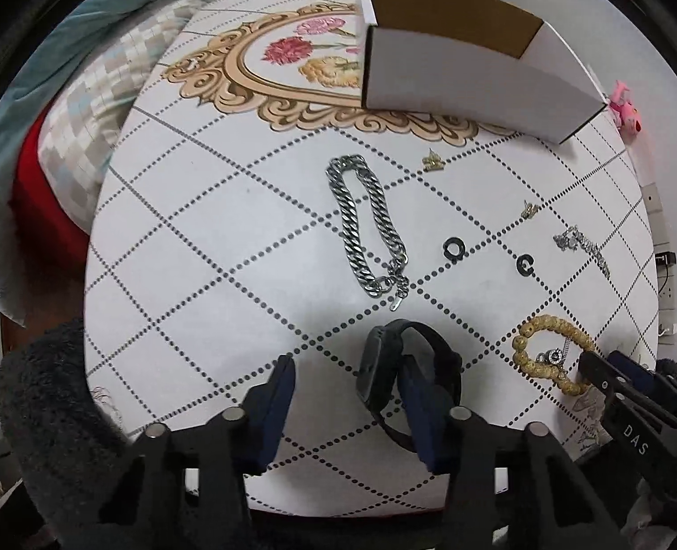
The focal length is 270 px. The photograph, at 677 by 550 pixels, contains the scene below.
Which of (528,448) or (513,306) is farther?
(513,306)

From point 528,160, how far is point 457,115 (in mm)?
65

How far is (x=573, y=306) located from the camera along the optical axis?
0.472 feet

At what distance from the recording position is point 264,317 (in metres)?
0.147

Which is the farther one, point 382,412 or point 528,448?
point 382,412

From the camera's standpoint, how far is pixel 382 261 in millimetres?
150

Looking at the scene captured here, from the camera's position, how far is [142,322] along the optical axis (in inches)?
5.79

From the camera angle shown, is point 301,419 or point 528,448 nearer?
point 528,448

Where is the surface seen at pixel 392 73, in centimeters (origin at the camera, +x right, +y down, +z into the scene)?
(3.2, -12.4, 13.2)

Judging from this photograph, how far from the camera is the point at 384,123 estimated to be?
0.533ft

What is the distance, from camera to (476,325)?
14.4 cm

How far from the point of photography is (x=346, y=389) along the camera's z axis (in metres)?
0.141

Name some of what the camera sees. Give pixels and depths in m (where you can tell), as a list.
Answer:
- desk [200, 237]: 0.154 m
- black watch [387, 370]: 0.114 m
- open cardboard box [454, 90]: 0.138 m
- silver curb-chain bracelet [369, 228]

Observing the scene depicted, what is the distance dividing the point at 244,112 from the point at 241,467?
0.208 metres

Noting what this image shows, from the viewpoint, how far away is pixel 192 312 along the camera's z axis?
14.8 centimetres

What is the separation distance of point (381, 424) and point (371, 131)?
17.9cm

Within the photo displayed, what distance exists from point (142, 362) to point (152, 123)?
195 mm

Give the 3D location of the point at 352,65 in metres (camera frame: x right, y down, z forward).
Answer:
(0.009, -0.169, 0.172)
